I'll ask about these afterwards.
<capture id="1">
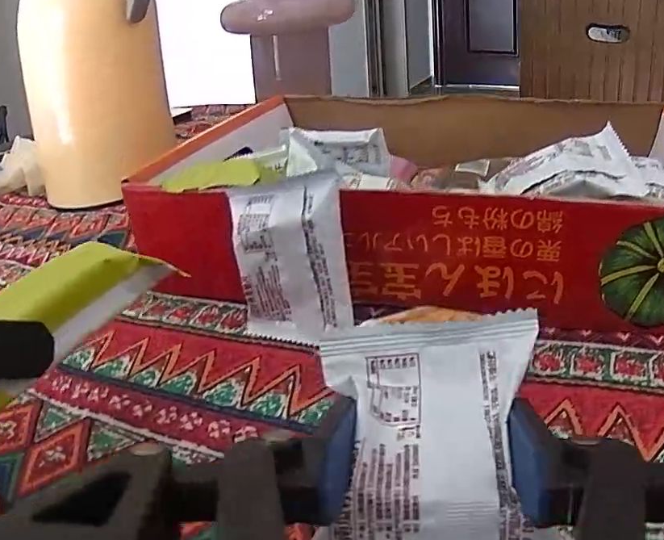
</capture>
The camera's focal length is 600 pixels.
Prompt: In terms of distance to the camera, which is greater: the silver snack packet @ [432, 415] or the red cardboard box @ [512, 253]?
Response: Looks like the red cardboard box.

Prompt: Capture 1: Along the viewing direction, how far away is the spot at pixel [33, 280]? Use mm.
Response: About 205mm from the camera.

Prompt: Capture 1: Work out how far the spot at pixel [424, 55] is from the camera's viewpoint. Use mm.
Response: Roughly 4316mm from the viewpoint.

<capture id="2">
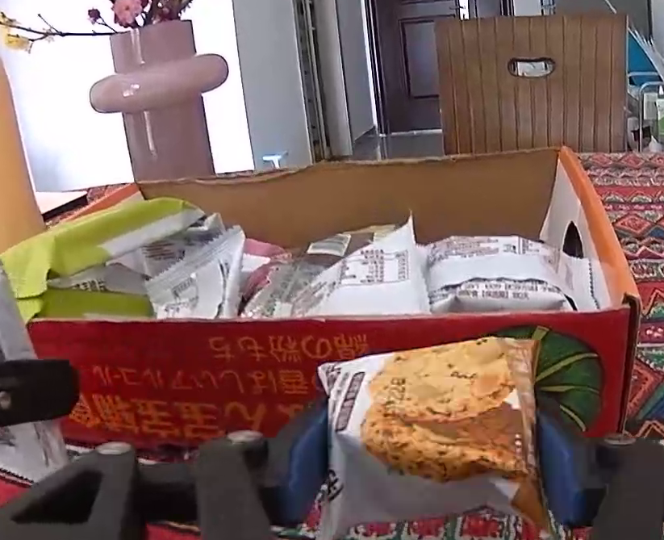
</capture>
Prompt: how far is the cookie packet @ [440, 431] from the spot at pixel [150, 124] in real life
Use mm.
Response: I'd say 527mm.

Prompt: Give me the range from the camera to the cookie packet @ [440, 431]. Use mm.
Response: 120mm from the camera.

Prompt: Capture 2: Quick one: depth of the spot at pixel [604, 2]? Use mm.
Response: I'd estimate 2551mm.

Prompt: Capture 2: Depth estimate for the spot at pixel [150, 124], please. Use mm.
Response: Estimated at 572mm.

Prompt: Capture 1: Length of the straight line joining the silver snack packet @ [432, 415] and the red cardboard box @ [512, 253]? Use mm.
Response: About 145mm, straight-line.

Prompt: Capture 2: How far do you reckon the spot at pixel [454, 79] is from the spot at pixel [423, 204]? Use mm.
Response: Straight line: 854mm.

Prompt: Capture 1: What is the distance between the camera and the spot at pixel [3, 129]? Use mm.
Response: Depth: 2281mm.

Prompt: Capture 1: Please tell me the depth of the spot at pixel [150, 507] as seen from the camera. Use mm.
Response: It's 76mm away.

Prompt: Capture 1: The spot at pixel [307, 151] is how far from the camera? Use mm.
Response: It's roughly 306mm from the lens.

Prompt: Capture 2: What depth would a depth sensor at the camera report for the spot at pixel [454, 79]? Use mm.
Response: That's 1162mm.

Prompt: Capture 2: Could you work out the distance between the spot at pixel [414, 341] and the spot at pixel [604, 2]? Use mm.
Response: Best guess: 3020mm.

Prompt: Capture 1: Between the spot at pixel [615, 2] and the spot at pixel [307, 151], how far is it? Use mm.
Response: I get 1086mm.

